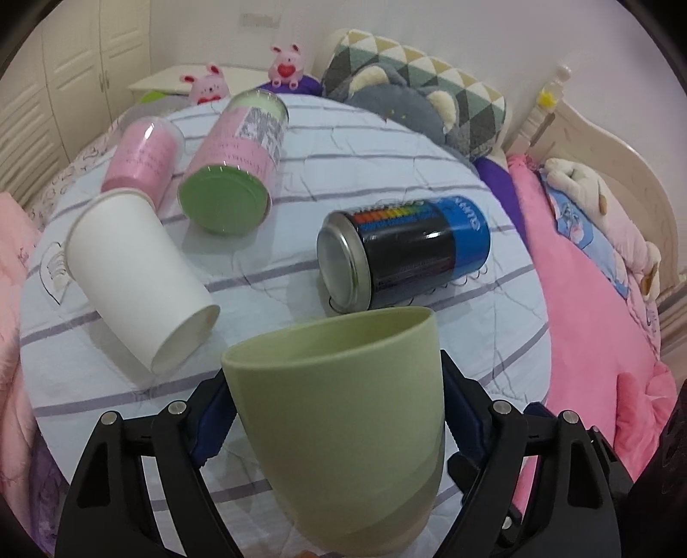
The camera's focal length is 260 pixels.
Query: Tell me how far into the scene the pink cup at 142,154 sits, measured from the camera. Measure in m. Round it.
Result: The pink cup at 142,154 appears at a camera distance of 0.14 metres.
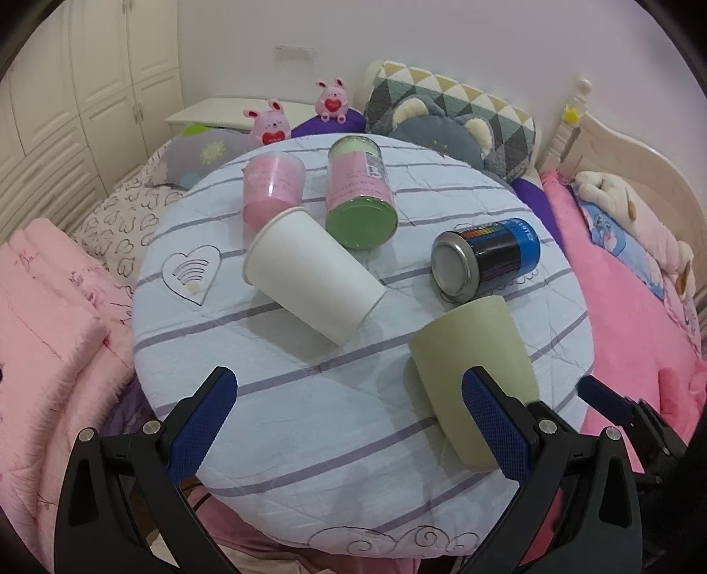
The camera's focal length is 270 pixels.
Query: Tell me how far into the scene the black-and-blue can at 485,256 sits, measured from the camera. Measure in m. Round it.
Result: The black-and-blue can at 485,256 appears at a camera distance of 0.20 metres.
